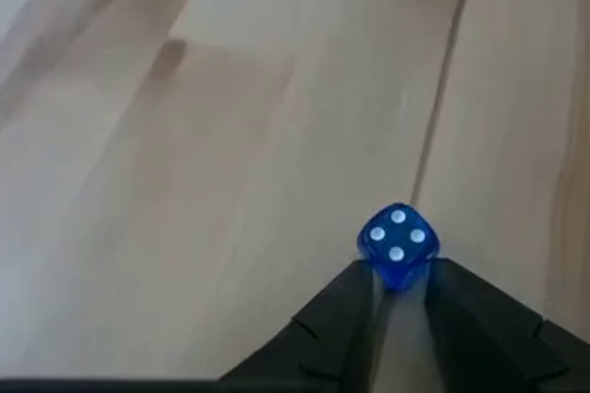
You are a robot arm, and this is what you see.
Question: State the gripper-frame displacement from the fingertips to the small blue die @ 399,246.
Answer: Left 0.002 m, up 0.008 m, back 0.002 m.

